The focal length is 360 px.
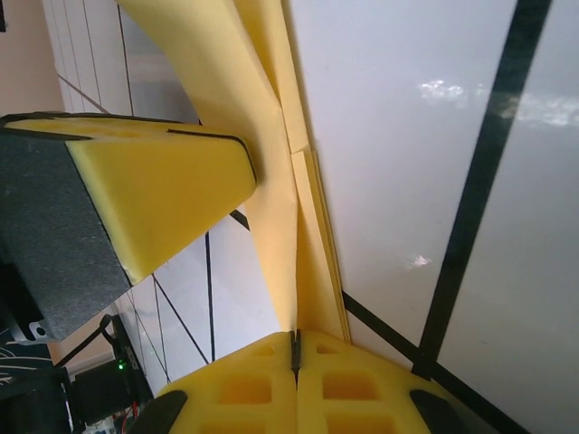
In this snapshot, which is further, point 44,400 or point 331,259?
point 44,400

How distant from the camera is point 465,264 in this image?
56mm

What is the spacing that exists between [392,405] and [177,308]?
18.0 centimetres

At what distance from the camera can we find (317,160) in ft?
0.262

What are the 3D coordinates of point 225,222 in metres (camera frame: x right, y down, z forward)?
(-0.023, 0.001, 0.129)

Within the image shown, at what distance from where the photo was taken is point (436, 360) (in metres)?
0.065

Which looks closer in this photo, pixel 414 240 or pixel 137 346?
pixel 414 240

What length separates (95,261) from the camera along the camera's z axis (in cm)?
8.1

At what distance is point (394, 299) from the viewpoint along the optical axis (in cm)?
7.0

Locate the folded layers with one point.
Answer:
(282, 227)

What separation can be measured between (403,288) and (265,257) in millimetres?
45

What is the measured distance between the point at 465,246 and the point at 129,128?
0.283 feet

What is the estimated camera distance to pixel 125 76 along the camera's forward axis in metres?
0.201

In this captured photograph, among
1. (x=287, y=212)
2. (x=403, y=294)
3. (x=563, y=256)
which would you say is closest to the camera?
(x=563, y=256)

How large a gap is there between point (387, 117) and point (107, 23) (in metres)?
0.217

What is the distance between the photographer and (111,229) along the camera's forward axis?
77 millimetres

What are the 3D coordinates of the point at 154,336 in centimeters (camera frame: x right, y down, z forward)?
(-11.7, 10.0, 30.7)

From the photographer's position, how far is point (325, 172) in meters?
0.079
